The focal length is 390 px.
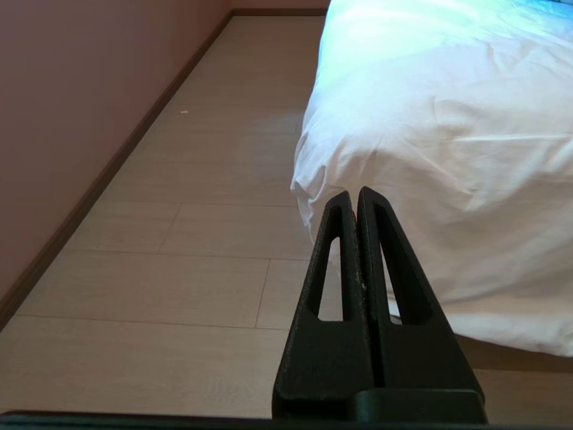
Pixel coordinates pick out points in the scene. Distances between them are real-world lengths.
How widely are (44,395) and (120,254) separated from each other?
1.174ft

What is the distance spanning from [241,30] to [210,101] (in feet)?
2.695

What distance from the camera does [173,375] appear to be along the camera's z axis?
790mm

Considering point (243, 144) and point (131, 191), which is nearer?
point (131, 191)

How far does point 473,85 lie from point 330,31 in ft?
0.965

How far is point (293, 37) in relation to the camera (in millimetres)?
2056

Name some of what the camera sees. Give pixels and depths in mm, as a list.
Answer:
- pale wooden floor [176, 286]: 949 mm

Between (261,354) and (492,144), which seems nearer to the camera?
(492,144)

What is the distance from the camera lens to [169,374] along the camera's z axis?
79.3cm

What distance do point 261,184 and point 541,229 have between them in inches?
34.86

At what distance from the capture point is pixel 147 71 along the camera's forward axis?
4.976 feet

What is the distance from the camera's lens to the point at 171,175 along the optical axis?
126.9cm

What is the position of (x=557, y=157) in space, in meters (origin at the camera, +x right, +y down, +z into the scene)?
(0.261, -0.056, 0.350)

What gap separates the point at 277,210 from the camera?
3.635ft

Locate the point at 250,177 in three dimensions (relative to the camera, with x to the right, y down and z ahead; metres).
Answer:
(-0.110, -0.116, 1.228)

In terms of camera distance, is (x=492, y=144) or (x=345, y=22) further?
(x=345, y=22)

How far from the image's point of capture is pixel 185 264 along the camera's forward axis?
3.266 feet

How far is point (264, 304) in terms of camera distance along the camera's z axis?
2.921 ft
